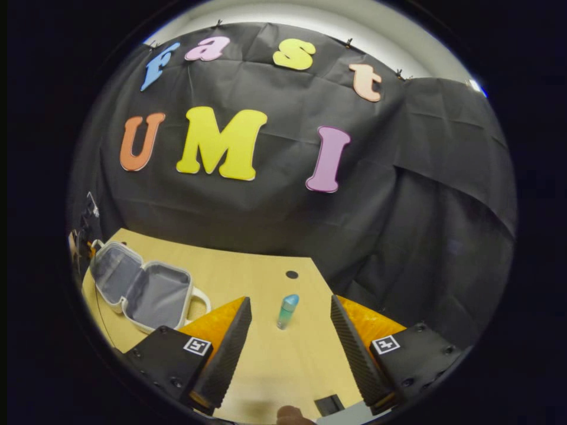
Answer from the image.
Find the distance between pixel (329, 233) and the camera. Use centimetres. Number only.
94.6
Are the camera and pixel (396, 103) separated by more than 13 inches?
Yes.
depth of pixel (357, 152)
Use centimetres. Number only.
82.6
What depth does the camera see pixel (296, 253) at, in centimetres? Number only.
95.1
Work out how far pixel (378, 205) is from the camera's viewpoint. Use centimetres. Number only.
93.0
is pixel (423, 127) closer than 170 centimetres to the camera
Yes.
